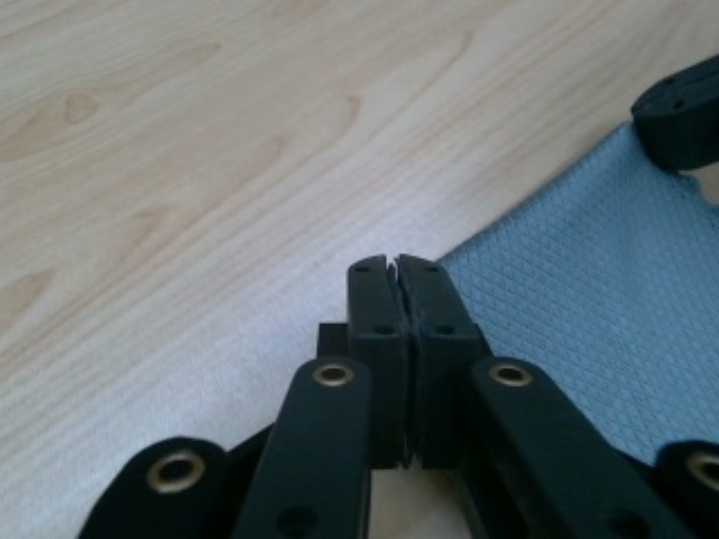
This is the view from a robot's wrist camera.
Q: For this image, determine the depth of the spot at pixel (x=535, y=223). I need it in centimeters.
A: 13 centimeters
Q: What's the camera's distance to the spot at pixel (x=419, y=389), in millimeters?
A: 82 millimeters
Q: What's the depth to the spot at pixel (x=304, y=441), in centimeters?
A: 6 centimeters
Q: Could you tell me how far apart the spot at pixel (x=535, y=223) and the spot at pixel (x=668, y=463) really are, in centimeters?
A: 8 centimeters
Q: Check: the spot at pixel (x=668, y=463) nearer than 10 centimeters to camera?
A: yes
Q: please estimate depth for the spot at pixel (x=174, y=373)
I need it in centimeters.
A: 12 centimeters
